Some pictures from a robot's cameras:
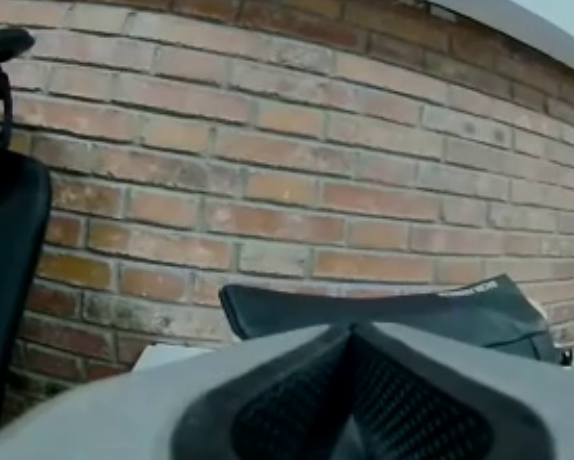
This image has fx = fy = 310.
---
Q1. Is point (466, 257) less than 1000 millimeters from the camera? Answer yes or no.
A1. yes

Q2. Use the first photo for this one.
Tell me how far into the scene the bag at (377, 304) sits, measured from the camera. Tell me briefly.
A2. 239 millimeters.

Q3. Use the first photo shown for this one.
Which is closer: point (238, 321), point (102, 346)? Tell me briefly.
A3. Should be point (238, 321).

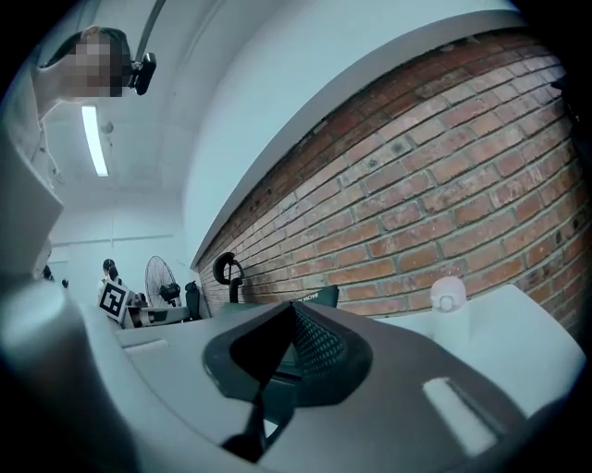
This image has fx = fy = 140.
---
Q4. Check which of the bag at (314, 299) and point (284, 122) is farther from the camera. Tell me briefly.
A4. My answer is point (284, 122).

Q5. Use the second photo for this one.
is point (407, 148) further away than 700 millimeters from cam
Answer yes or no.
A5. no

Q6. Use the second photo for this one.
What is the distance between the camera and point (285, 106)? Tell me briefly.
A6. Roughly 371 millimeters from the viewpoint.

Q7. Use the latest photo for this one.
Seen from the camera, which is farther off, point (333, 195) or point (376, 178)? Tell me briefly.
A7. It's point (333, 195).

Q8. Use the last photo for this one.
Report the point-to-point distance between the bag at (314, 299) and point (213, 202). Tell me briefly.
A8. Around 954 millimeters, point to point.

